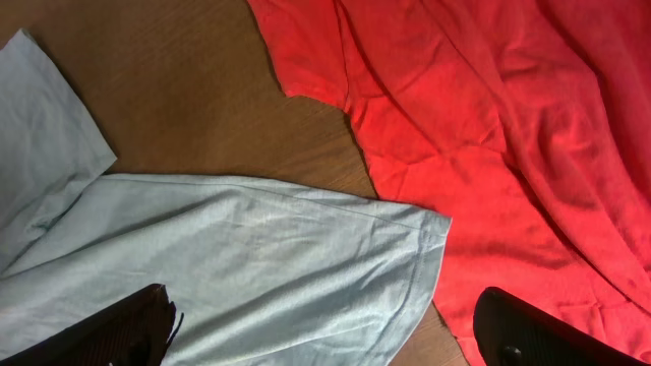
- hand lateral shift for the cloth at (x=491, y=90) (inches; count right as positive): +5.7
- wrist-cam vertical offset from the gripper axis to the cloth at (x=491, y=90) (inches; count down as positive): -1.0
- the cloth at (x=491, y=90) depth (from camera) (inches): 11.2
